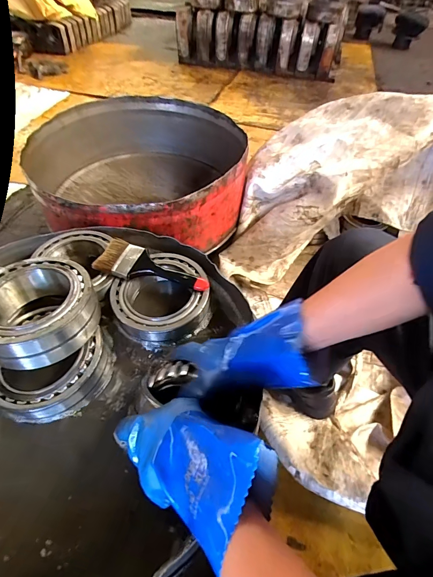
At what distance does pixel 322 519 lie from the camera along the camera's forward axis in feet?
2.181

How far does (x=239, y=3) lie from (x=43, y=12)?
1.258 metres

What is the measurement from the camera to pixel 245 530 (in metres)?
0.263

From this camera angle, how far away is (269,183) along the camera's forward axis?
0.862m

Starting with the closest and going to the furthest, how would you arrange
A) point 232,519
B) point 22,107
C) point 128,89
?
point 232,519
point 22,107
point 128,89

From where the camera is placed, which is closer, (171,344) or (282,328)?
(282,328)

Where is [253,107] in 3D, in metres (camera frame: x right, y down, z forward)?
(0.217, -1.074, 1.934)

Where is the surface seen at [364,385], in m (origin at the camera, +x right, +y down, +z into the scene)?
(0.388, 0.254, 0.857)

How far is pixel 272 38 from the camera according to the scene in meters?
2.233

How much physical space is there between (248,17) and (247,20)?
0.012 m

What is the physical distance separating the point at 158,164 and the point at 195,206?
497 mm

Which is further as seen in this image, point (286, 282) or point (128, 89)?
point (128, 89)

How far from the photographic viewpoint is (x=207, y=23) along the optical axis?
2088 millimetres

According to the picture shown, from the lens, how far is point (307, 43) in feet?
7.204

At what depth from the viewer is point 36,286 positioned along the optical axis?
1.635 feet

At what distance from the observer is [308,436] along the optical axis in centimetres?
73.6

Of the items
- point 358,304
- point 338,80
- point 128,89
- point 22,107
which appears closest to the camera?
point 358,304

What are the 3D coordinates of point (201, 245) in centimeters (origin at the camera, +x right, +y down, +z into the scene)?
(-3.7, -10.7, 81.9)

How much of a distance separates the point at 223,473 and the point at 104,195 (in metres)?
0.918

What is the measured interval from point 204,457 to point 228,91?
2.299 meters

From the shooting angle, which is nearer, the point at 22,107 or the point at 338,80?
the point at 22,107

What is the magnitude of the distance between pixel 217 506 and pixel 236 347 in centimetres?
16.8

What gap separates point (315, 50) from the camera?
7.525 feet
